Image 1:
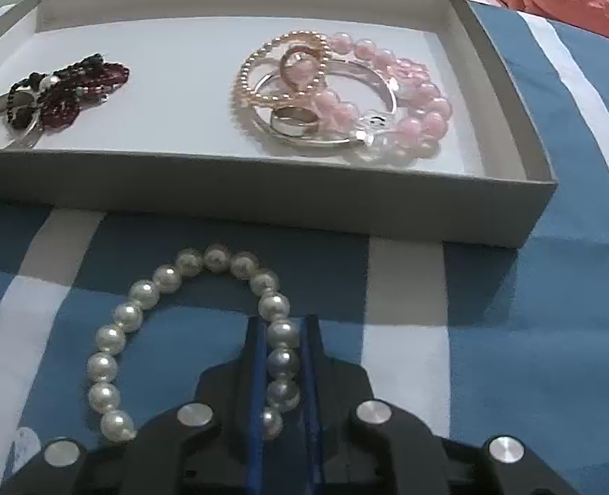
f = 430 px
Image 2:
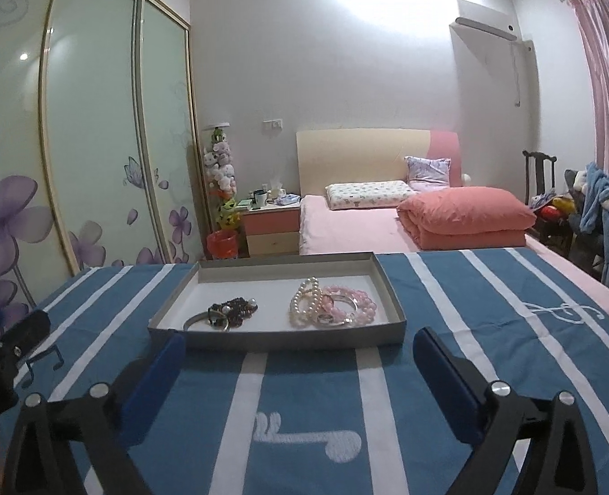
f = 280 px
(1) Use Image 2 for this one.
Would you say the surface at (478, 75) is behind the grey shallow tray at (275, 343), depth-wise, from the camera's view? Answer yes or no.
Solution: Yes.
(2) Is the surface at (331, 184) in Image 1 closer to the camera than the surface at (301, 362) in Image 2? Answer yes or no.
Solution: Yes.
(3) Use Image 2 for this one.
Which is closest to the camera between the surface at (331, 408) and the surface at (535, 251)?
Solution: surface at (331, 408)
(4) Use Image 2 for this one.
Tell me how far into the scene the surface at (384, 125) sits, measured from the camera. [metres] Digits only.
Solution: 2.199
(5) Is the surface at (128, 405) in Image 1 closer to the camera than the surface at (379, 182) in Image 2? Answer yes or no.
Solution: Yes.
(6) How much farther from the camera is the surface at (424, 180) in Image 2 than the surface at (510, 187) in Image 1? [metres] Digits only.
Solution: 2.018
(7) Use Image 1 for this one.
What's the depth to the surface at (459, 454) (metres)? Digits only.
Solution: 0.074
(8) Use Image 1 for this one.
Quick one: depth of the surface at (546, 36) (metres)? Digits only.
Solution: 0.279
